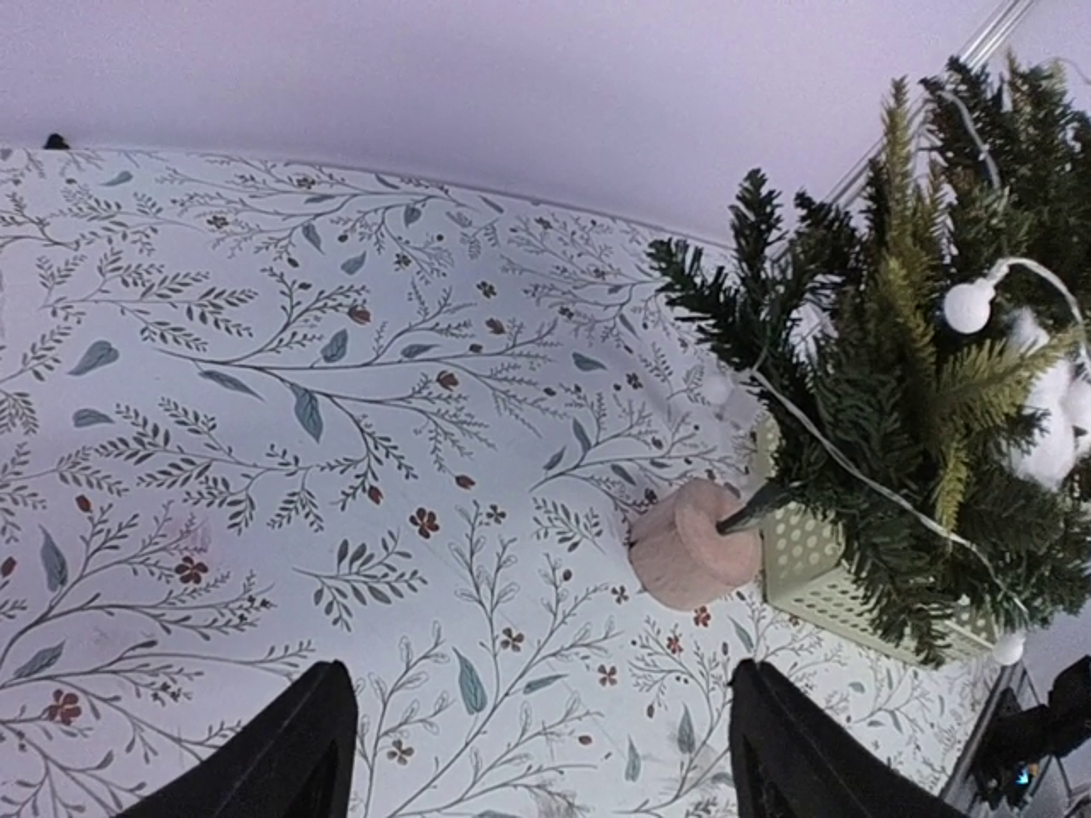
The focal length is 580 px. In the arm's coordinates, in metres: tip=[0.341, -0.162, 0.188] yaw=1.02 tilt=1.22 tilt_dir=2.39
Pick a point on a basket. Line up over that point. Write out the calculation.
Basket: at (819, 571)
Going straight down, the gripper lands at: (340, 756)
Gap right in the picture ≈ 0.294 m
Gap up in the picture ≈ 0.131 m
Picture right, in the arm's axes = (cos(yaw), sin(yaw)) = (cos(1.02), sin(1.02)) = (0.523, 0.852)
Picture up, in the arm's axes = (-sin(yaw), cos(yaw)) = (-0.852, 0.523)
Move = gap right × picture right + gap up × picture up = 0.294 × (0.523, 0.852) + 0.131 × (-0.852, 0.523) = (0.042, 0.319) m
Goal = tip + move = (0.341, -0.162) + (0.042, 0.319) = (0.383, 0.157) m
Length of the move = √(0.042² + 0.319²) = 0.322 m
Lined up before moving (within 0.02 m)? 0.322 ≥ 0.02, so no
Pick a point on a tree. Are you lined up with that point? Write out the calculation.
Tree: at (921, 392)
Going straight down, the gripper lands at: (340, 756)
Gap right in the picture ≈ 0.132 m
Gap up in the picture ≈ 0.099 m
Picture right, in the arm's axes = (cos(yaw), sin(yaw)) = (cos(1.02), sin(1.02)) = (0.523, 0.852)
Picture up, in the arm's axes = (-sin(yaw), cos(yaw)) = (-0.852, 0.523)
Move = gap right × picture right + gap up × picture up = 0.132 × (0.523, 0.852) + 0.099 × (-0.852, 0.523) = (-0.015, 0.164) m
Goal = tip + move = (0.341, -0.162) + (-0.015, 0.164) = (0.326, 0.002) m
Length of the move = √((-0.015)² + 0.164²) = 0.165 m
Lined up (within 0.02 m)? 0.165 ≥ 0.02, so no
